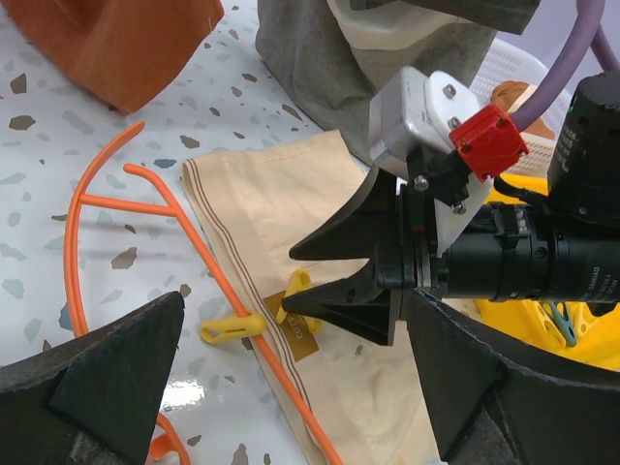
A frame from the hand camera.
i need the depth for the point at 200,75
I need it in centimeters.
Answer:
~42.3 cm
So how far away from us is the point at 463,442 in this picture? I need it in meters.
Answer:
~0.095 m
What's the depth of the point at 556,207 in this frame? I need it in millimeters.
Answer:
~188 mm
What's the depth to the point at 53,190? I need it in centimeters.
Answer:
~28.1 cm
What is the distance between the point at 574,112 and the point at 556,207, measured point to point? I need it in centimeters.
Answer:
~4.7 cm
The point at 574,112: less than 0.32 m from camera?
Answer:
yes
